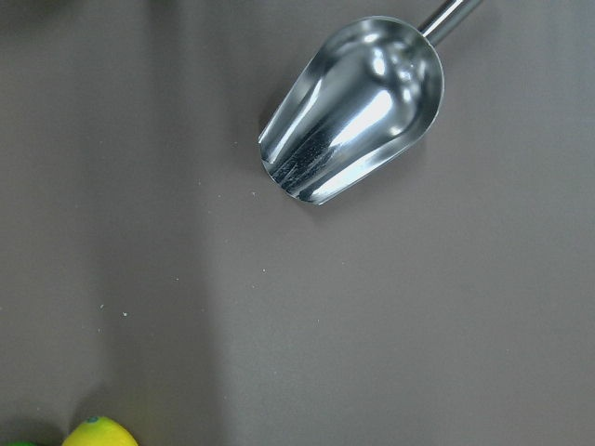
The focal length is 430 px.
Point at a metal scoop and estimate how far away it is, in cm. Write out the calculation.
Position in the image: (364, 99)
Edge pixels: (322, 48), (426, 130)
Size in the image = √((426 − 322)² + (130 − 48)²) = 132 px
Physical size ≈ 9.6 cm
Depth = focal length × physical size / size in the image = 430 × 9.6 / 132 = 31.3 cm
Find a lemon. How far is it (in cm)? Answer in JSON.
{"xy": [99, 431], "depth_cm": 31.7}
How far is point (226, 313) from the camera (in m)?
0.355
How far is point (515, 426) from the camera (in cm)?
37.4
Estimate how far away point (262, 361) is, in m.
0.359
